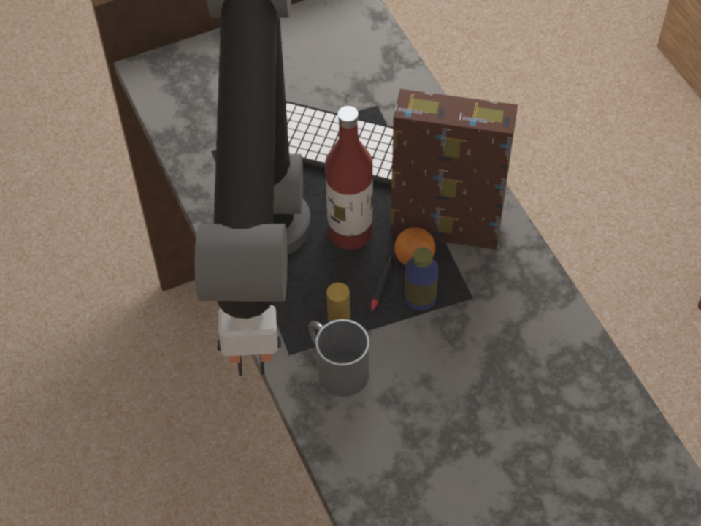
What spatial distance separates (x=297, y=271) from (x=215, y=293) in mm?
540

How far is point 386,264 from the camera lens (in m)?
2.099

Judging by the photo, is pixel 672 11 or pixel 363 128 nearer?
pixel 363 128

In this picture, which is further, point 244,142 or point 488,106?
point 488,106

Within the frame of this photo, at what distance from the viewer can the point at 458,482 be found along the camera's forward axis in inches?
74.29

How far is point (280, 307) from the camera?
2068 mm

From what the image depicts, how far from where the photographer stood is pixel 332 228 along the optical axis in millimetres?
2107

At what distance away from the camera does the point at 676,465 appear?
1.899 meters

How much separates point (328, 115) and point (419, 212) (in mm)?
312

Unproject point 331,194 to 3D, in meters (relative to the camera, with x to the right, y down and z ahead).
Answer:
(-0.030, -0.110, 2.030)

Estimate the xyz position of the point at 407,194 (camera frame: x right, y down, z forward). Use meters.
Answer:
(0.092, -0.111, 2.053)

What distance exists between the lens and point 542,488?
1880 millimetres

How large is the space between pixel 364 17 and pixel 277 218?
568mm

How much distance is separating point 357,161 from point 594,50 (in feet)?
5.556

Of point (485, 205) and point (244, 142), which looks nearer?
point (244, 142)

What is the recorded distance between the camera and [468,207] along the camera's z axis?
2.050 meters

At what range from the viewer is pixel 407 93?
6.343 ft
